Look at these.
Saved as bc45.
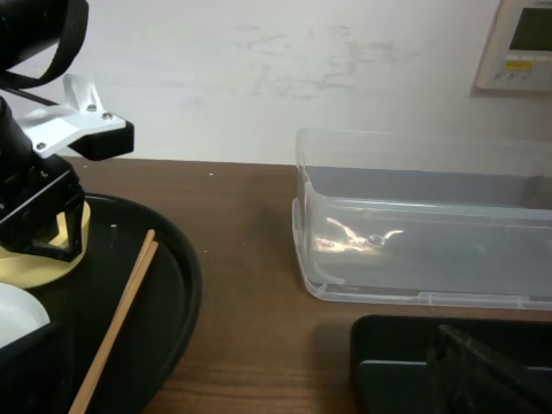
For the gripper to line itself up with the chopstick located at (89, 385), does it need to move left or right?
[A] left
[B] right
[A] left
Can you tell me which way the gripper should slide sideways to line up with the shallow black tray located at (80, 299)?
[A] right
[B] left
[B] left
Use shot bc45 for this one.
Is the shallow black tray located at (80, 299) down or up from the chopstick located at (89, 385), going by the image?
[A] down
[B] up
[B] up
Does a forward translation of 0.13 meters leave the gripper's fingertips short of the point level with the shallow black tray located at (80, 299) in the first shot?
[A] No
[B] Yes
[B] Yes
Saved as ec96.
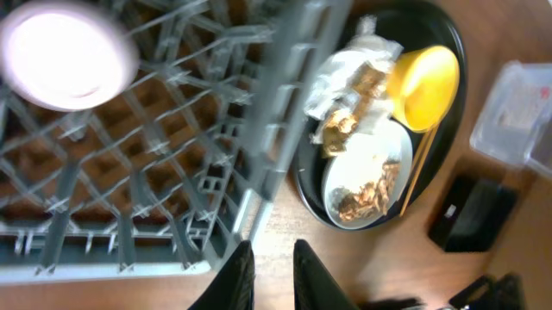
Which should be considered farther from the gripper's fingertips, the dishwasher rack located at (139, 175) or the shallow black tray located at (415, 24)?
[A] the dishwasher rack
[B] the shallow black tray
[B] the shallow black tray
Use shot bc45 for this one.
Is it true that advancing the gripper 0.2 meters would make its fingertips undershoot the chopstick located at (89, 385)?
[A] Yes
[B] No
[B] No
